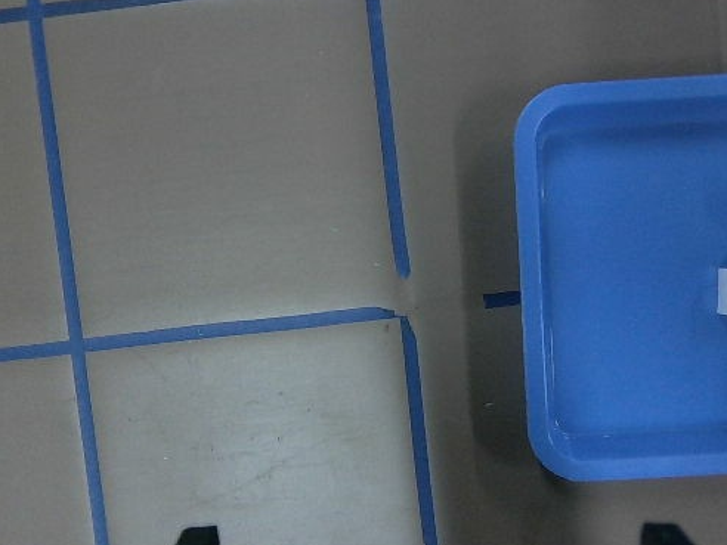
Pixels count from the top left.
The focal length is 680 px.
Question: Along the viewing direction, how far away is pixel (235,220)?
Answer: 19.6in, roughly.

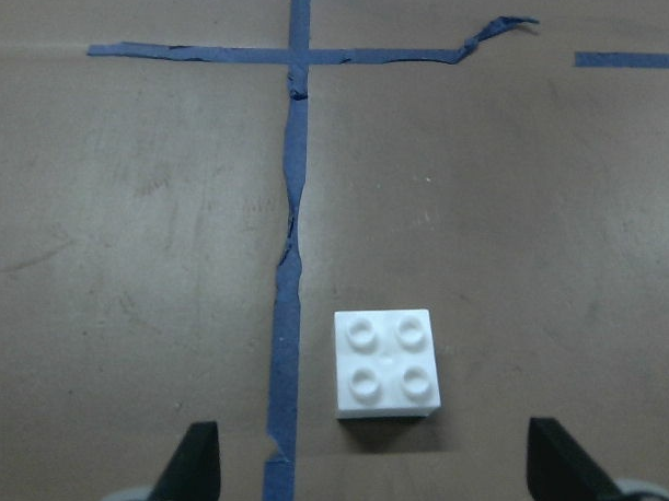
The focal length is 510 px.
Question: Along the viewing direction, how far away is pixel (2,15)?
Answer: 10.2in, roughly.

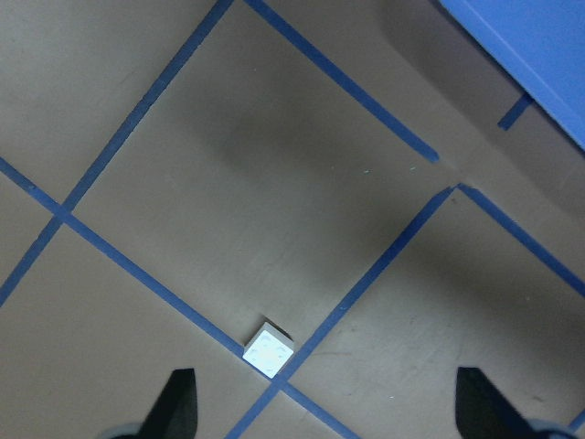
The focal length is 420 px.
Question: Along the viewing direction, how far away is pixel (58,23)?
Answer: 12.7in, roughly.

